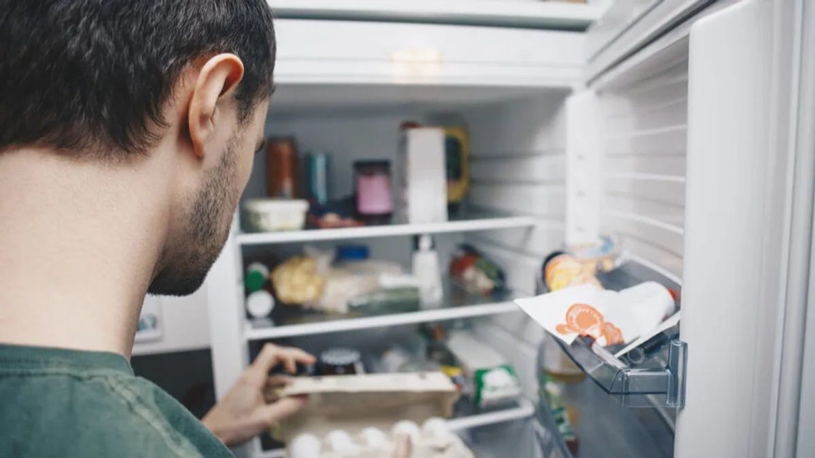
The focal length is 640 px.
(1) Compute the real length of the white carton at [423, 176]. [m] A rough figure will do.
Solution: 0.2 m
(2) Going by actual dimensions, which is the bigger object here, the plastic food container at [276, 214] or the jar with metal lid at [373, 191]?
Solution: The jar with metal lid
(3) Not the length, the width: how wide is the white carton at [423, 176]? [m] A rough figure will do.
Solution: 0.1 m
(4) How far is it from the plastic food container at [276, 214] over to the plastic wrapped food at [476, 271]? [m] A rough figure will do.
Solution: 0.5 m
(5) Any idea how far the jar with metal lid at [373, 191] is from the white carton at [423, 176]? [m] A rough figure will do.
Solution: 0.1 m
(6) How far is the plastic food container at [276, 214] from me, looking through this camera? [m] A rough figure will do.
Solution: 1.2 m
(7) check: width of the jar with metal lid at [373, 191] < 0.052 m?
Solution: No
